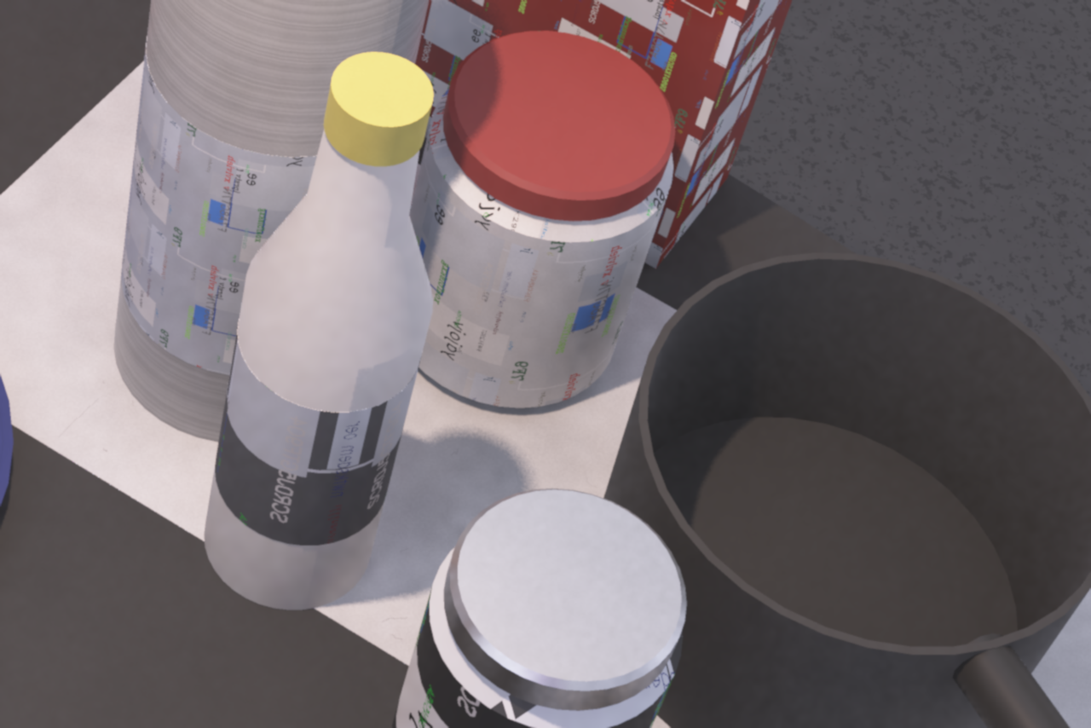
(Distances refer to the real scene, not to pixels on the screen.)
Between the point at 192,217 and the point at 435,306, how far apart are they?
0.12 metres

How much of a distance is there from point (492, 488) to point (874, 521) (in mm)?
145

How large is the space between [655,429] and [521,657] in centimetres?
23.2

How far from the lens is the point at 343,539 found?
90.2cm

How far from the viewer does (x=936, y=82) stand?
2.22 metres

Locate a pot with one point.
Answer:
[860, 499]

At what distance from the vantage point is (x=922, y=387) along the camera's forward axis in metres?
0.99

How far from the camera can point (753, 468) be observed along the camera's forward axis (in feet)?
3.29

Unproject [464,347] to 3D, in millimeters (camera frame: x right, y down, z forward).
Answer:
(-30, -6, 975)

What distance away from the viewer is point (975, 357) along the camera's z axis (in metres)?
0.97

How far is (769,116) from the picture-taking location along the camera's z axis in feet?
7.07

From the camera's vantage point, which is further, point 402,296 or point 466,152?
point 466,152

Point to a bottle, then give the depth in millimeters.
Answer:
(326, 354), 820 millimeters

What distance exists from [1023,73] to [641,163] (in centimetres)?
138.4

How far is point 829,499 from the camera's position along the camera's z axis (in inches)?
39.39

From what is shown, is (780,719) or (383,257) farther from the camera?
(780,719)

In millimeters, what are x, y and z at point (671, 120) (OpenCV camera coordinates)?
(45, -87, 943)

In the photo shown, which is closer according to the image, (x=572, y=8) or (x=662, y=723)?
(x=662, y=723)

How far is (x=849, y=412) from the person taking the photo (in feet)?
3.33
